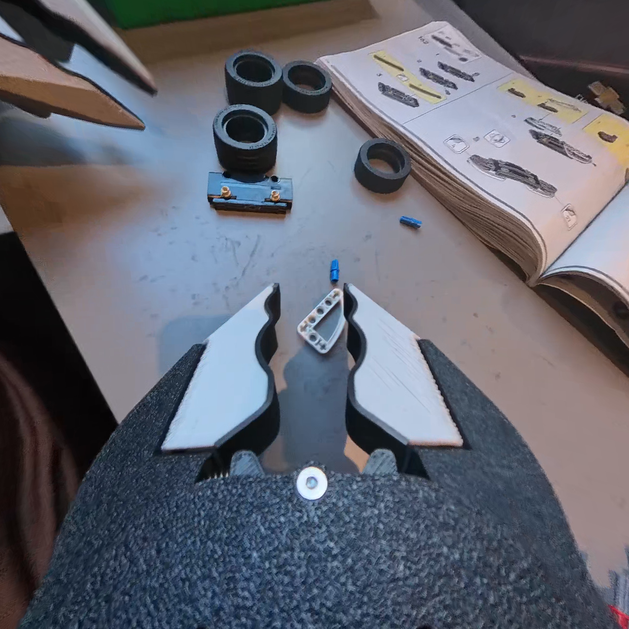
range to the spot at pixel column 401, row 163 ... 0.208 m
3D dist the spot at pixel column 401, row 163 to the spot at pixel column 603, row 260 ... 0.150 m
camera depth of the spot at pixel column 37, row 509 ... 0.145 m
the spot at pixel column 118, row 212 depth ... 0.168 m
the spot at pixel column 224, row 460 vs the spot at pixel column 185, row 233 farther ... the spot at pixel column 185, row 233
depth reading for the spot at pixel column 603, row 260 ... 0.171 m
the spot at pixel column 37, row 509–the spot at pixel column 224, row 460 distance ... 0.170 m
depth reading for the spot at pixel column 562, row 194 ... 0.195 m
